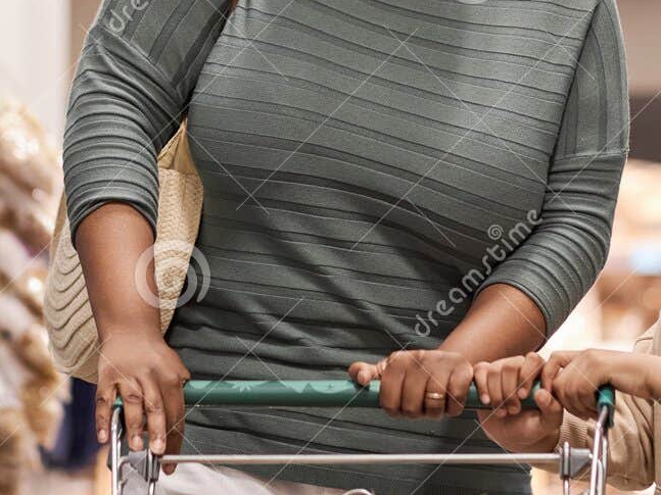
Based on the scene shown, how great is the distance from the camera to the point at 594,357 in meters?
1.57

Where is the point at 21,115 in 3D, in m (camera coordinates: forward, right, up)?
(4.32, -0.72, 0.31)

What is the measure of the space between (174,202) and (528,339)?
0.37m

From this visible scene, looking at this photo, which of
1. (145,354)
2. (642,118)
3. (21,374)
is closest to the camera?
(145,354)

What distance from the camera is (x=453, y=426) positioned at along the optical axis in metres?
1.80

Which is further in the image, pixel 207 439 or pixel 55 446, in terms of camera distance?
pixel 55 446

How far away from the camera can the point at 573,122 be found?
183cm

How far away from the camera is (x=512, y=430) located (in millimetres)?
1706

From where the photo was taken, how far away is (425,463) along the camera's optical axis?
1.79 meters

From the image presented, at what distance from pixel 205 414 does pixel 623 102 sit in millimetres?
517

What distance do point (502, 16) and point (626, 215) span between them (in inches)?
205

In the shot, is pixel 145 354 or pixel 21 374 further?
pixel 21 374

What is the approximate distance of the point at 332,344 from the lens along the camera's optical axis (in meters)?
1.77

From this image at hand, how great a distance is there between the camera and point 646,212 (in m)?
6.91

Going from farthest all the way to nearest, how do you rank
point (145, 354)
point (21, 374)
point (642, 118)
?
point (642, 118) → point (21, 374) → point (145, 354)

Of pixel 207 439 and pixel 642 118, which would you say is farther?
pixel 642 118

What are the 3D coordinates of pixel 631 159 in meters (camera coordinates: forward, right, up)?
(7.42, 1.21, 0.35)

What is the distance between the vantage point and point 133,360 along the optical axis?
160 centimetres

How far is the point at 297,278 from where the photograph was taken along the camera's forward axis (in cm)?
178

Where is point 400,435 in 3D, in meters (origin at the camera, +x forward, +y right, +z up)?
(1.79, 0.07, -0.18)

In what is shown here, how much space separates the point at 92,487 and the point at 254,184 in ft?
17.7

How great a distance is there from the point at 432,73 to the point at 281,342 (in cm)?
30

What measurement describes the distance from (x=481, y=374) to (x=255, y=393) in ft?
0.64
